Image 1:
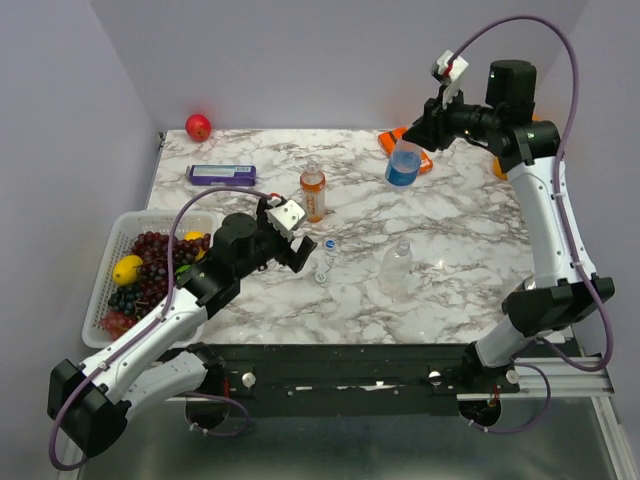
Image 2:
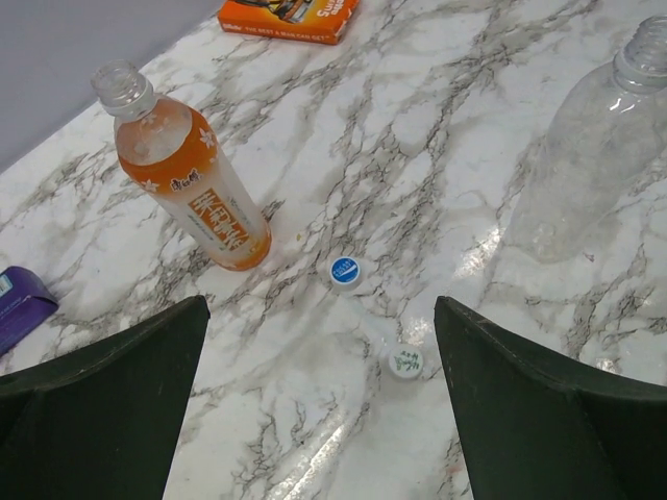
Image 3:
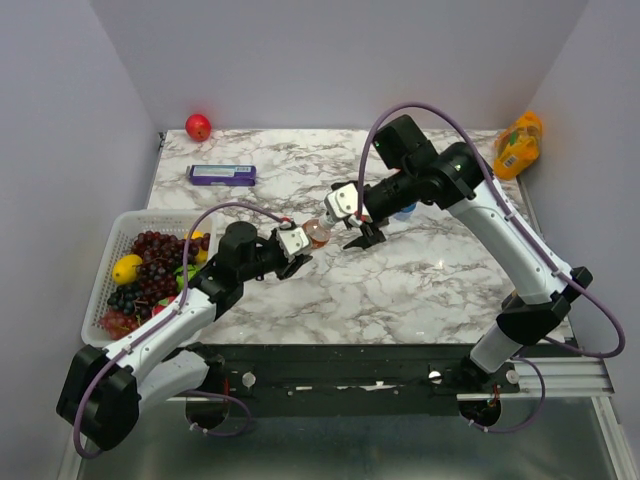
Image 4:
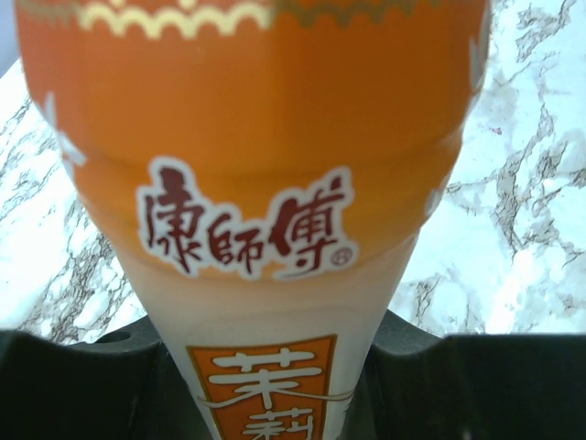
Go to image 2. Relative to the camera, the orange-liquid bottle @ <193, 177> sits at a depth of 272 mm.
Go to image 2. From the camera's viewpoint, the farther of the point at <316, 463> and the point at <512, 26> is the point at <512, 26>.
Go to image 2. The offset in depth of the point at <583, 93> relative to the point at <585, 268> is -123 mm.
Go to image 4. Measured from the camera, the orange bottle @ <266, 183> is 44 mm away.
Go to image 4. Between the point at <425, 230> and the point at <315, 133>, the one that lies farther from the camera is the point at <425, 230>.
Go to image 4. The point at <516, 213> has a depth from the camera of 286 mm.
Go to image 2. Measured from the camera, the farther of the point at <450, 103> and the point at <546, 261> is the point at <450, 103>.
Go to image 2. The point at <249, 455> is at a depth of 337 mm.
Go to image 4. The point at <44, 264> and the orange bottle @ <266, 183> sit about 402 mm from each other.
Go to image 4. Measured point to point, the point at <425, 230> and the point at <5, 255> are 417 mm apart.
